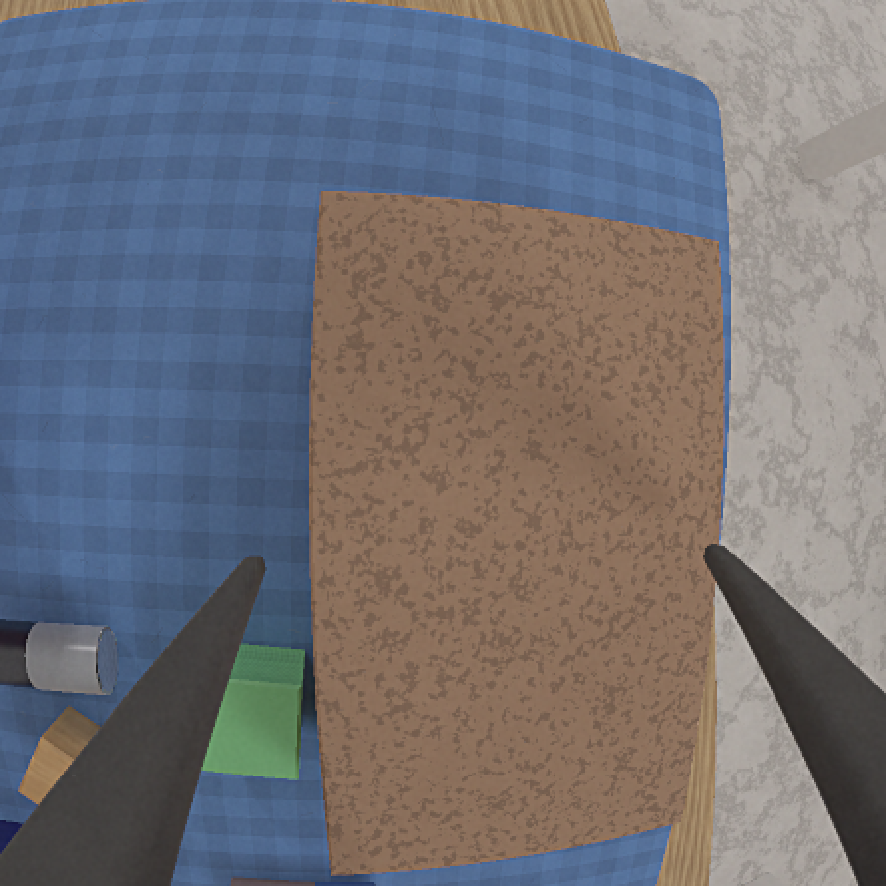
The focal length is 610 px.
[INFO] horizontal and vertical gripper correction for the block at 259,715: Left 2.9 inches, then down 2.8 inches.
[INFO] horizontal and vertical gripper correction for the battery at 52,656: Left 6.0 inches, then down 2.2 inches.
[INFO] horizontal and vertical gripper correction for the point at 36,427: Left 6.6 inches, then up 0.4 inches.
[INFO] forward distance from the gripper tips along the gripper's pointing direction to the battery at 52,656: 0.6 inches.
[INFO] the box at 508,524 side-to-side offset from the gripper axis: Right 0.2 inches.
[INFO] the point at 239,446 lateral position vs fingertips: Left 3.4 inches.
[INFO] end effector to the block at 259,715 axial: 0.4 inches.
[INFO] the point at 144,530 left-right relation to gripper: Left.
